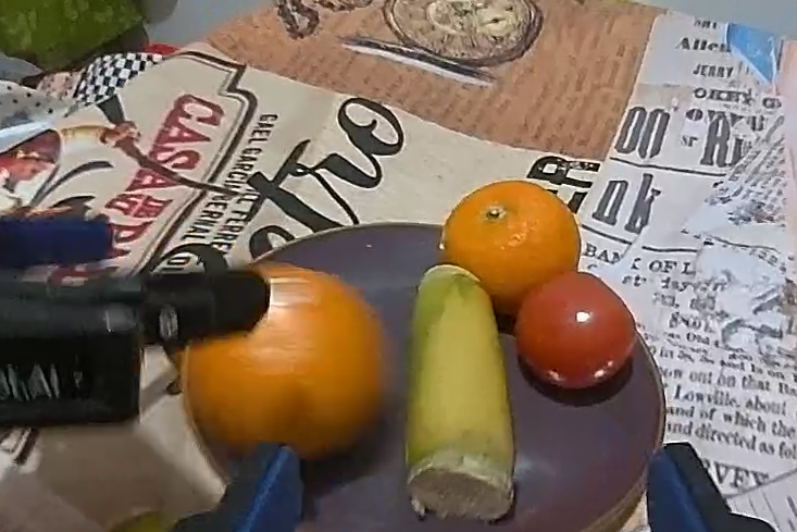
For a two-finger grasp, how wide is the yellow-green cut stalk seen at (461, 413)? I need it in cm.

From the image, the width of the yellow-green cut stalk seen at (461, 413) is estimated at 3.3 centimeters.

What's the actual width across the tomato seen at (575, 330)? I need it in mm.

Width-wise, the tomato seen at (575, 330) comes in at 46 millimeters.

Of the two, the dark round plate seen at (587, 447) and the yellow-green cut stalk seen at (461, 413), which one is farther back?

Of the pair the dark round plate seen at (587, 447) and the yellow-green cut stalk seen at (461, 413), the one farther out is the dark round plate.

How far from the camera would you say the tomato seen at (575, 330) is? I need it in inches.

The tomato seen at (575, 330) is at a depth of 10.4 inches.

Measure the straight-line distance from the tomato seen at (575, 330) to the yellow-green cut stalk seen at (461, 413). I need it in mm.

Taking depth into account, the tomato seen at (575, 330) and the yellow-green cut stalk seen at (461, 413) are 73 millimeters apart.

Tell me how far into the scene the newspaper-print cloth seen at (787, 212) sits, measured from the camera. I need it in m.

The depth of the newspaper-print cloth seen at (787, 212) is 0.352 meters.

